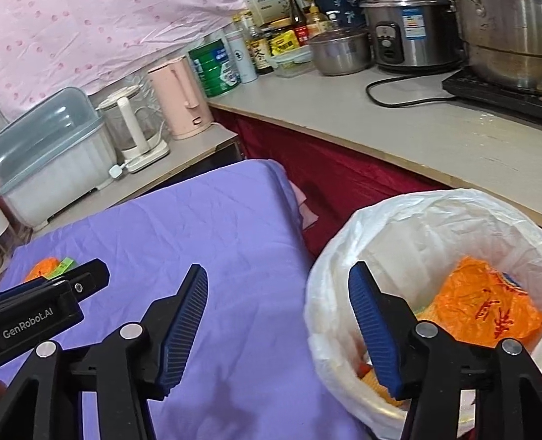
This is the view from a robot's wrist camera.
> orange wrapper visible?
Yep
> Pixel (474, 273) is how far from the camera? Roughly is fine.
29 centimeters
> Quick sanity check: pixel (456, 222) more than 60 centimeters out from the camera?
Nope
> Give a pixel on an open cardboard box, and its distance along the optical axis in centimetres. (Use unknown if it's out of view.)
unknown
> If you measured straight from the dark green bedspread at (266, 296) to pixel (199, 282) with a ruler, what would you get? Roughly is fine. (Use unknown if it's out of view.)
unknown
